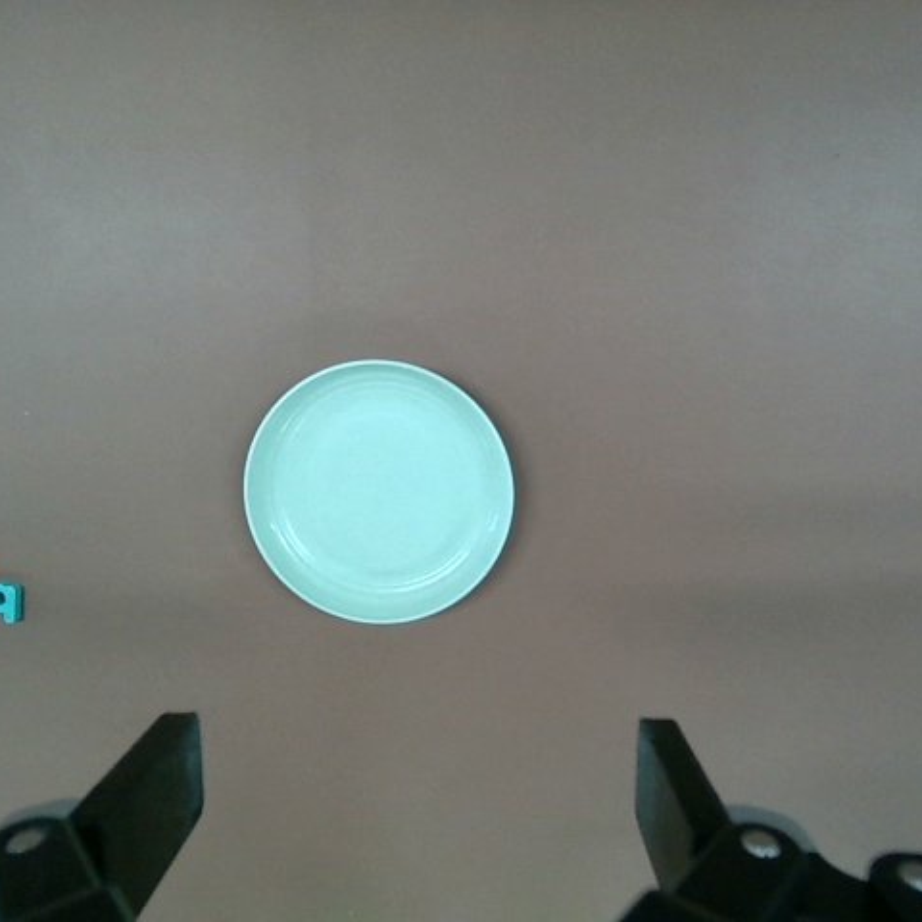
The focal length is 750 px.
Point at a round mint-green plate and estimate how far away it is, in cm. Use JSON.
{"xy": [379, 479], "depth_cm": 56.1}
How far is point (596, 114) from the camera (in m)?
0.518
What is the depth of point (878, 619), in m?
0.572
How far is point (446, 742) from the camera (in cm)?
60.3
